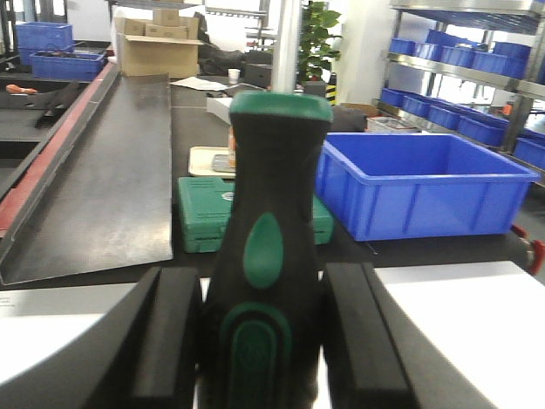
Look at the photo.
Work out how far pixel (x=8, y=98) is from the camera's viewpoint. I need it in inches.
Approx. 87.2 inches.
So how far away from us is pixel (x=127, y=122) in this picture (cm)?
Approx. 166.9 centimetres.
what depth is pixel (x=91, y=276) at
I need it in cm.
Approx. 88.1 centimetres.
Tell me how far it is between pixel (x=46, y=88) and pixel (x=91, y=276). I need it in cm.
Approx. 203.0 centimetres.
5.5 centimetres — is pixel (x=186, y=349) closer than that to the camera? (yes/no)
No.
